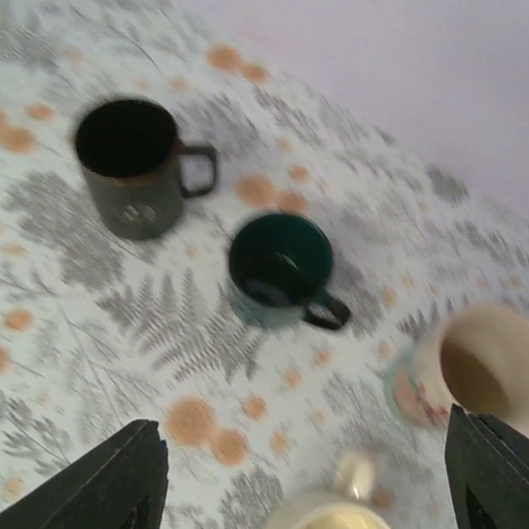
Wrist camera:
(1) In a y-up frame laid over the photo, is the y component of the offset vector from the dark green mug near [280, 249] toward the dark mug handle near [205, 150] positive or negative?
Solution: positive
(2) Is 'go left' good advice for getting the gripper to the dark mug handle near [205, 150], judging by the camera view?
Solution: yes
